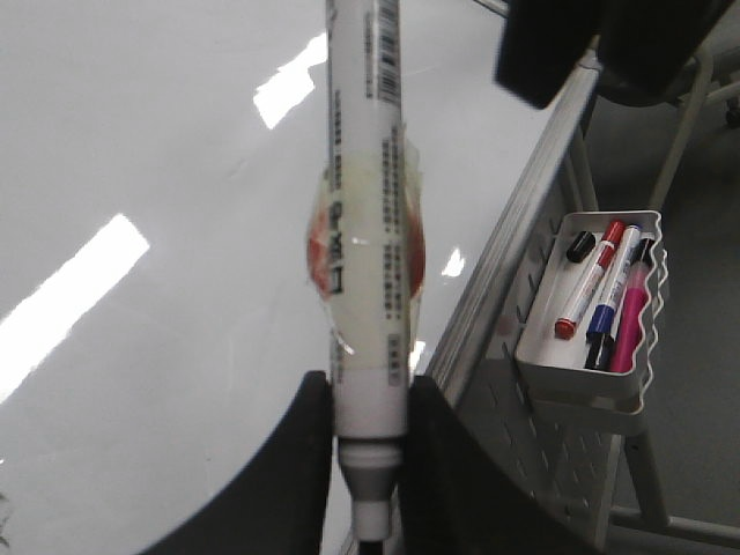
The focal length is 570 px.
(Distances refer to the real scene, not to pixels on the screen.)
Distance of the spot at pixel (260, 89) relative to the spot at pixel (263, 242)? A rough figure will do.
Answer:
Approx. 0.11 metres.
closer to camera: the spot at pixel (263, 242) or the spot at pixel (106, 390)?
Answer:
The spot at pixel (106, 390).
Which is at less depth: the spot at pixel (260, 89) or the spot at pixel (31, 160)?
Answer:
The spot at pixel (31, 160).
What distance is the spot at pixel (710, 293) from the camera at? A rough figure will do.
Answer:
Approx. 1.37 metres.
